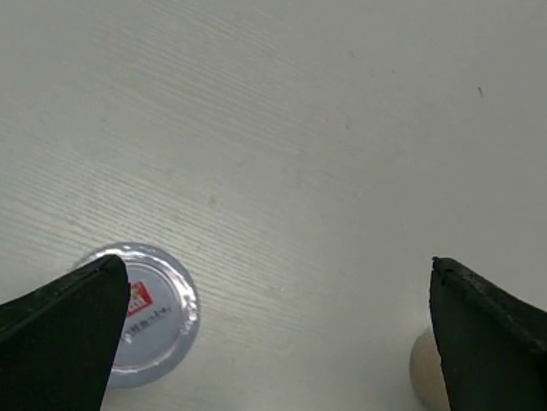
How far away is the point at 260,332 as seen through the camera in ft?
1.146

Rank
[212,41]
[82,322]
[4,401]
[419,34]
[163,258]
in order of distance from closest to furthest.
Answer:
[4,401] → [82,322] → [163,258] → [212,41] → [419,34]

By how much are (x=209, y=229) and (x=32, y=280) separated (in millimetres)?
106

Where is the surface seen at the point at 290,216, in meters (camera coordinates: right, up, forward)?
(0.012, -0.008, 0.373)

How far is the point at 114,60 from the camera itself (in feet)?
1.150

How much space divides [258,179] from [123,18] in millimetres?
136

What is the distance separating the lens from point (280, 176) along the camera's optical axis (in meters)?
0.376

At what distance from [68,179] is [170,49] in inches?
4.32

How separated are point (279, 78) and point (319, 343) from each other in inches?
7.33

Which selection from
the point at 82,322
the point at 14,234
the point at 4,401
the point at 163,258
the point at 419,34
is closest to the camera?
the point at 4,401

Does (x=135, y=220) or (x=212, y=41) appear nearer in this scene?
(x=135, y=220)

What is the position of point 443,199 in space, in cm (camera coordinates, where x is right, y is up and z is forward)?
(13.3, 0.4, 42.4)

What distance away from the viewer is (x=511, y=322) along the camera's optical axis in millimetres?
93

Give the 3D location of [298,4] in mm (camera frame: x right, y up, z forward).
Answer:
(19, 151, 411)

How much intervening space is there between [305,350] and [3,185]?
0.208 metres

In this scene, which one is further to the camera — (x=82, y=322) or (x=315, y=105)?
(x=315, y=105)

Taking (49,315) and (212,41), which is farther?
(212,41)

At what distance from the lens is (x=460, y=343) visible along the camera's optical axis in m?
0.119

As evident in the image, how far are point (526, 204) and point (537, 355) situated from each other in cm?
41.6

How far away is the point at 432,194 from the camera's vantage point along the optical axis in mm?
421

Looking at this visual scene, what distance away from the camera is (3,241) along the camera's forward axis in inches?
12.08

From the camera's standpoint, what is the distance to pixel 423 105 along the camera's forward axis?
0.435m

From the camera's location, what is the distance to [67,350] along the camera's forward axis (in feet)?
0.371
